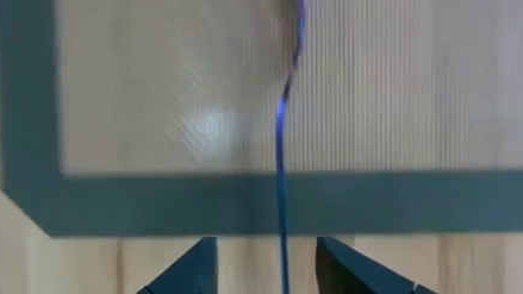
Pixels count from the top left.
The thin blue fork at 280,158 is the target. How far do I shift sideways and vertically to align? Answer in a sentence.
The lateral and vertical move bringing the gripper in line with the thin blue fork at 280,158 is 6 mm right and 14 mm up.
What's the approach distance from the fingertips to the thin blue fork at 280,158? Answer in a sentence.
Along where the gripper points, the separation between its tips and the thin blue fork at 280,158 is 52 mm.
